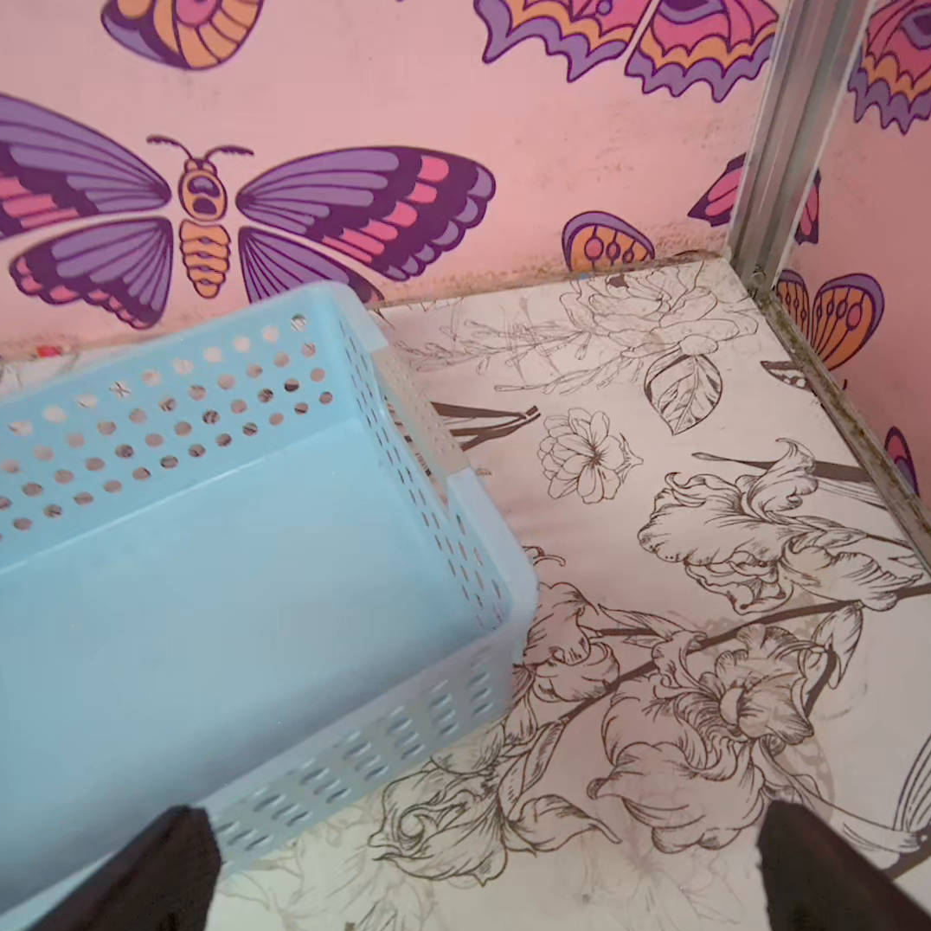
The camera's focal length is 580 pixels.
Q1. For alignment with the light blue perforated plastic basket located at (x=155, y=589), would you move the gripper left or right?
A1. Left

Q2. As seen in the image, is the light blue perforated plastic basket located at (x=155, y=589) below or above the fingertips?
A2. Above

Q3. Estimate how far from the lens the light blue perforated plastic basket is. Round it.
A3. 30 cm

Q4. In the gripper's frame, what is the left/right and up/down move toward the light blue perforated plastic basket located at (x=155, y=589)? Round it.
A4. Left by 17 cm, down by 8 cm

